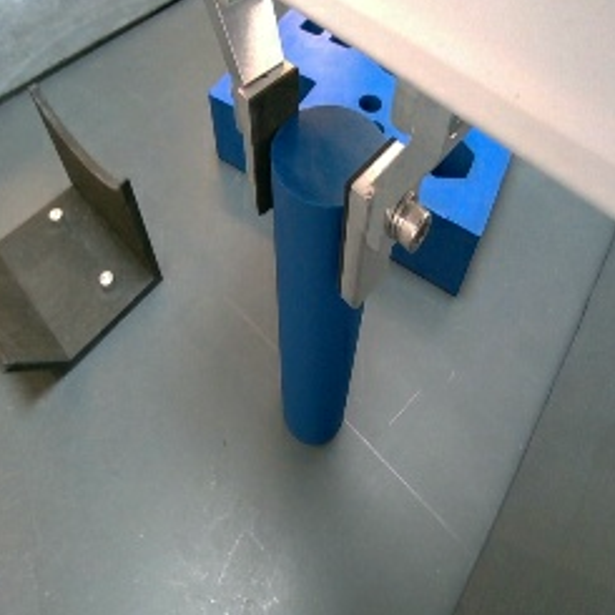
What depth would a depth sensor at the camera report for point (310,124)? Estimated at 5.5 in.
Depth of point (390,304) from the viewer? Approximately 11.4 in.
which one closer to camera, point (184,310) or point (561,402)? Point (561,402) is closer.
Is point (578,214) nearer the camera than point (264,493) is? no
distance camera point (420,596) Point (420,596) sits about 8.2 in away.
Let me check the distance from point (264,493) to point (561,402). roughly 7.3 in
